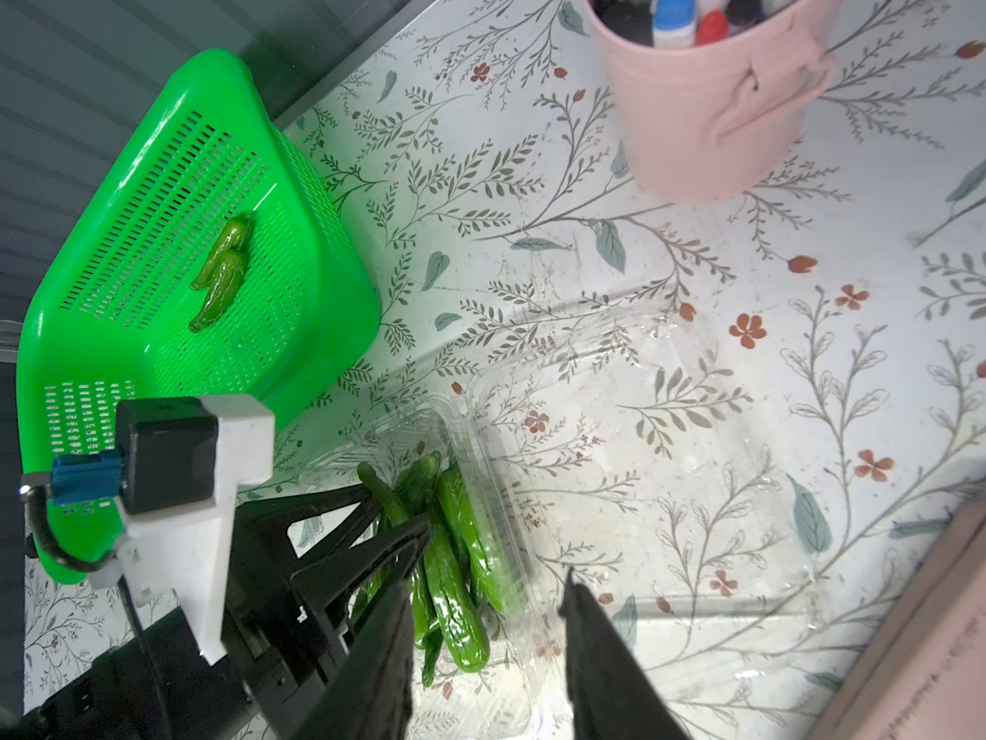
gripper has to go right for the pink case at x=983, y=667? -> yes
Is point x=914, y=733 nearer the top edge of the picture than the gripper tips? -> No.
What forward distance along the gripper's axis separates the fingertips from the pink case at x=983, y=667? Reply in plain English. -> 32 millimeters ahead.
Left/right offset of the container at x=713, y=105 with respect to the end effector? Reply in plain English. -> It's 88 millimeters to the right.
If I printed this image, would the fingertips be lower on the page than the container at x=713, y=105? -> Yes.
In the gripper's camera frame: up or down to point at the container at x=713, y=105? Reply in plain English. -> Shift up.
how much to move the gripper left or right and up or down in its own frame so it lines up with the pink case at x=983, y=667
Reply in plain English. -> Move 182 millimeters to the right and 75 millimeters down.
